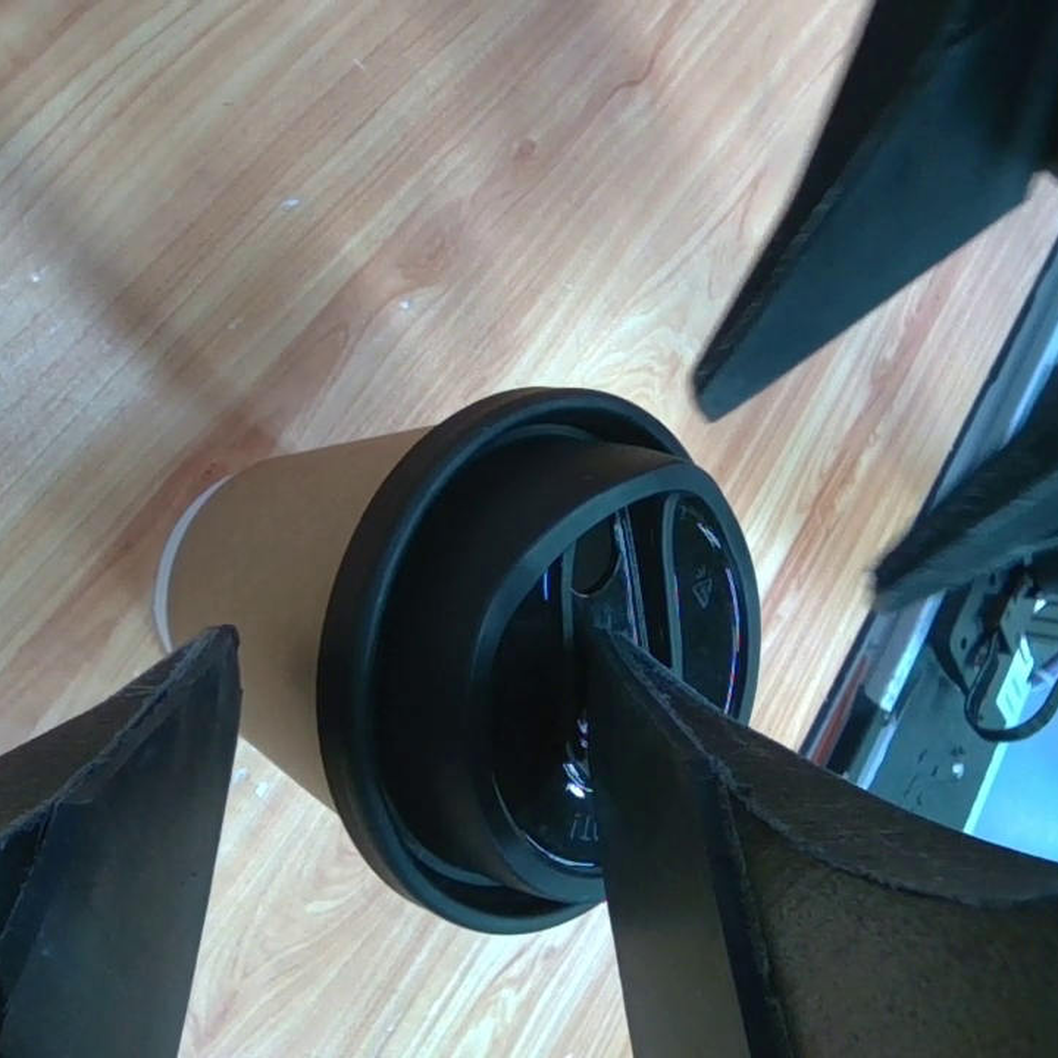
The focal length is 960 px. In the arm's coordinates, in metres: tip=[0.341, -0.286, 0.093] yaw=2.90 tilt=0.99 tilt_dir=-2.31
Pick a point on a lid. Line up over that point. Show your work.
Lid: at (494, 663)
Going straight down, the gripper lands at: (406, 659)
Error right in the image ≈ 0.000 m
Error up in the image ≈ 0.002 m
Image right, in the arm's axes = (cos(yaw), sin(yaw)) = (cos(2.90), sin(2.90)) = (-0.971, 0.239)
Image up, in the arm's axes = (-sin(yaw), cos(yaw)) = (-0.239, -0.971)
Move = error right × image right + error up × image up = 0.000 × (-0.971, 0.239) + 0.002 × (-0.239, -0.971) = (0.000, -0.002) m
Goal = tip + move = (0.341, -0.286) + (0.000, -0.002) = (0.341, -0.288) m
Length of the move = √(0.000² + (-0.002)²) = 0.002 m
Already lined up (within 0.02 m)? 0.002 < 0.02, so yes
